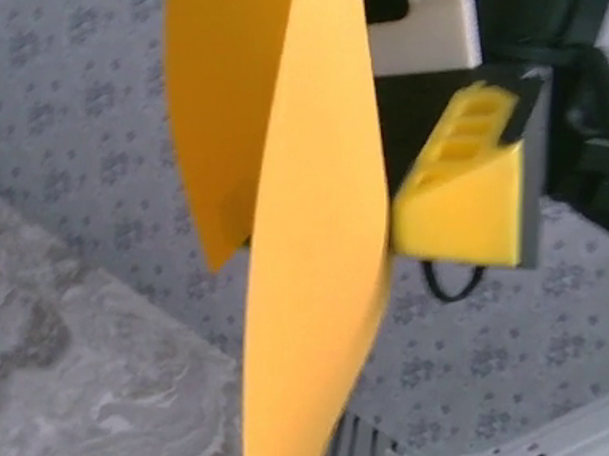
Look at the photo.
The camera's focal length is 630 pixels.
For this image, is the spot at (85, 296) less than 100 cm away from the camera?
yes
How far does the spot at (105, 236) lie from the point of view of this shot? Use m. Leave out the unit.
0.819
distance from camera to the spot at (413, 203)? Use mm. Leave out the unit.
164
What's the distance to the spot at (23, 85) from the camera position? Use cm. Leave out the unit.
79.1
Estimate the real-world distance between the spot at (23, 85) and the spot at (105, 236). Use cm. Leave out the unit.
21.7
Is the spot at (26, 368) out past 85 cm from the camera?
no
